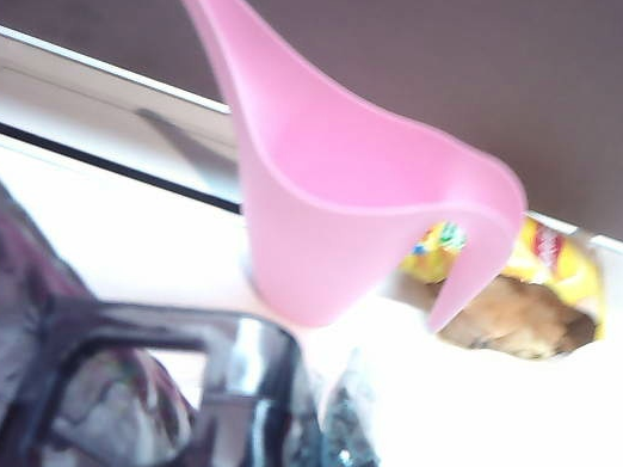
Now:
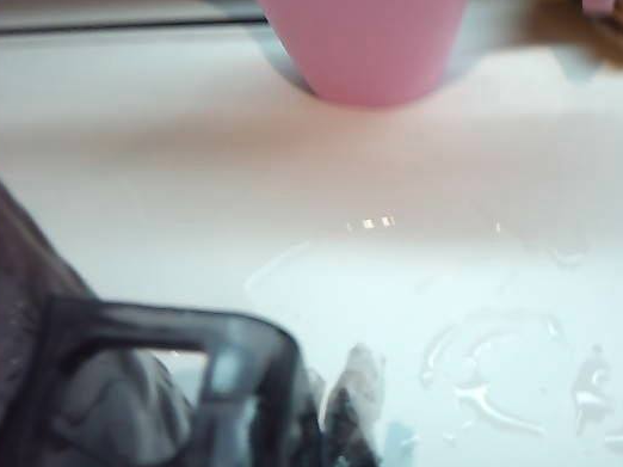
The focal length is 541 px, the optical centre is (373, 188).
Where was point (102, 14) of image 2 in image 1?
[108, 148]
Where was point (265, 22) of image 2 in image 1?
[236, 209]
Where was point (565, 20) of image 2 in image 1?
[424, 283]
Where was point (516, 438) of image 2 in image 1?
out of view
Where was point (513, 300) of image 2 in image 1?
out of view
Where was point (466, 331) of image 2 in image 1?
out of view
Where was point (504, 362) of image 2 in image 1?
out of view
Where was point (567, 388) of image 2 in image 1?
out of view
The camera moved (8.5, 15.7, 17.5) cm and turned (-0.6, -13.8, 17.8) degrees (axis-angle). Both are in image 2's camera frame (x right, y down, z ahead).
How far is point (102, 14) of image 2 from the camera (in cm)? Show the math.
Same point in image 1: (108, 148)
Lens distortion: small
Without the rotation = (108, 148) rotated by (0.6, 13.8, -17.8) degrees = (253, 203)
Shift in y = 203 - 14 = 189 px
Pixels from centre = 203 - 188 = 15 px
Depth = (focal length * move down - pixels from centre * move ahead) / shift = (541 * 15.7 - 15 * 17.5) / 189 = (8493.7 - 262.5) / 189 = 8231.2 / 189 = 43.6 cm
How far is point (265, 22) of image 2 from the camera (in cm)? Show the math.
Same point in image 1: (236, 209)
Lens distortion: small
Without the rotation = (236, 209) rotated by (0.6, 13.8, -17.8) degrees = (379, 223)
Shift in y = 223 - 22 = 201 px
Pixels from centre = 223 - 188 = 35 px
Depth = (focal length * move down - pixels from centre * move ahead) / shift = (541 * 15.7 - 35 * 17.5) / 201 = (8493.7 - 612.5) / 201 = 7881.2 / 201 = 39.2 cm
